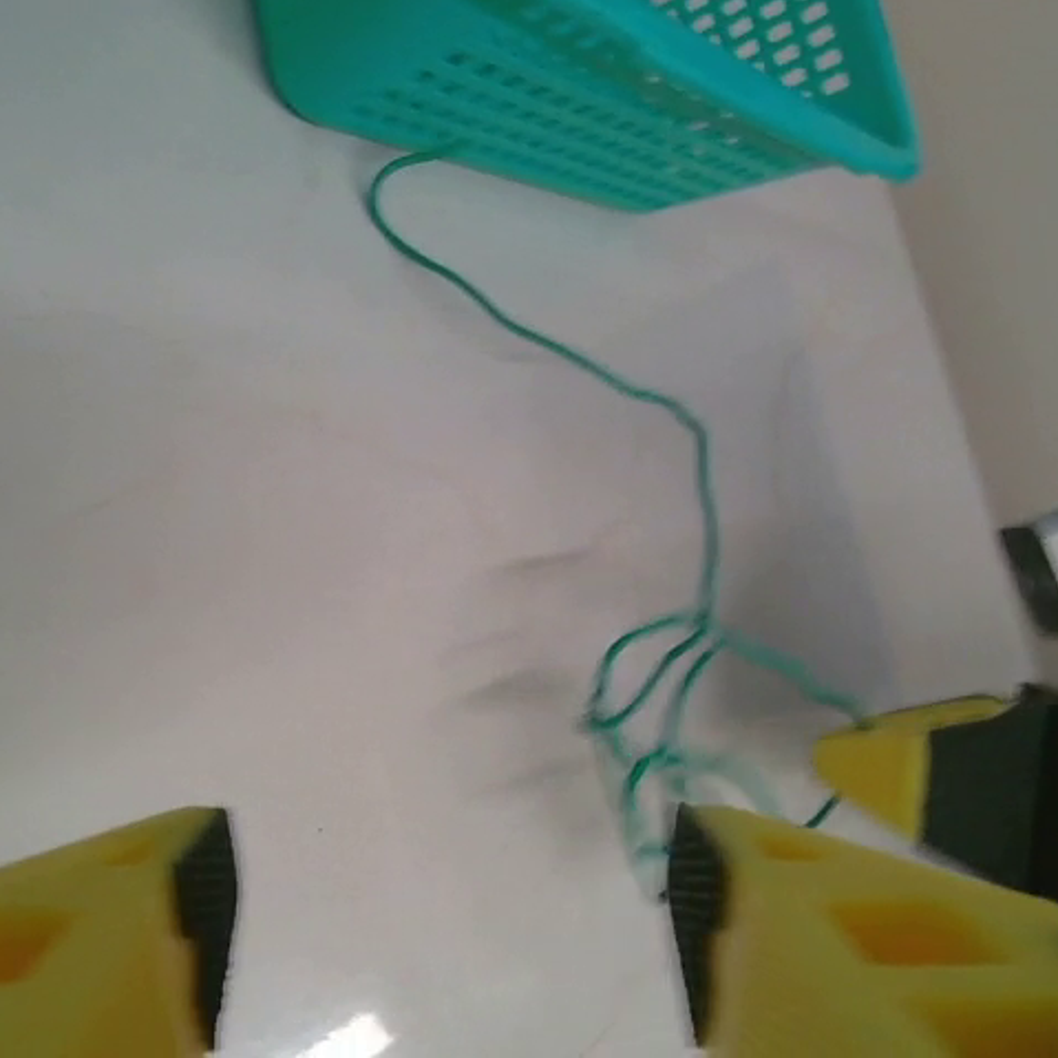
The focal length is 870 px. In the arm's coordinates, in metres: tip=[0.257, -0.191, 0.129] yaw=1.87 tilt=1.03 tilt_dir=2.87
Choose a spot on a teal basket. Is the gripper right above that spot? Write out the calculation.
Teal basket: pixel (621, 102)
Going straight down, the gripper lands at: (77, 853)
Error right in the picture: about 0.100 m
Error up in the picture: about 0.202 m
Picture right, in the arm's axes = (cos(yaw), sin(yaw)) = (cos(1.87), sin(1.87)) = (-0.295, 0.956)
Picture up, in the arm's axes = (-sin(yaw), cos(yaw)) = (-0.956, -0.295)
Move = error right * picture right + error up * picture up = 0.100 * (-0.295, 0.956) + 0.202 * (-0.956, -0.295) = (-0.223, 0.036) m
New position = tip + move = (0.257, -0.191) + (-0.223, 0.036) = (0.034, -0.155) m
Length of the move = sqrt((-0.223)^2 + 0.036^2) = 0.226 m
Lined up (within 0.02 m)? 0.226 >= 0.02, so no
